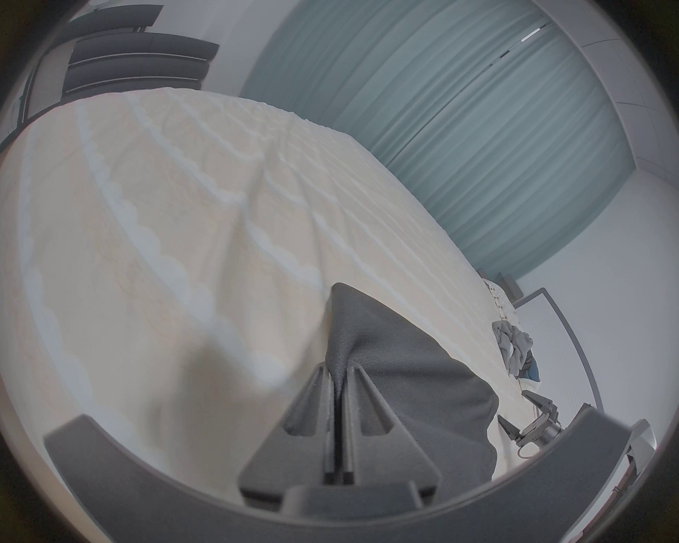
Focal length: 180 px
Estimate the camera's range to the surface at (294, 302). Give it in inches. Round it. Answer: I'd estimate 5 inches.
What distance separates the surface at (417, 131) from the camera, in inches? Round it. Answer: The depth is 42 inches.
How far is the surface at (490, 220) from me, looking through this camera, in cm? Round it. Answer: It's roughly 124 centimetres from the lens.
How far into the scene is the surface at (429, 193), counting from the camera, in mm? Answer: Close to 1302 millimetres.
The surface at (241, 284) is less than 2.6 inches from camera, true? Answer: No.
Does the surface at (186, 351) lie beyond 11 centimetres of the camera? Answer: No.
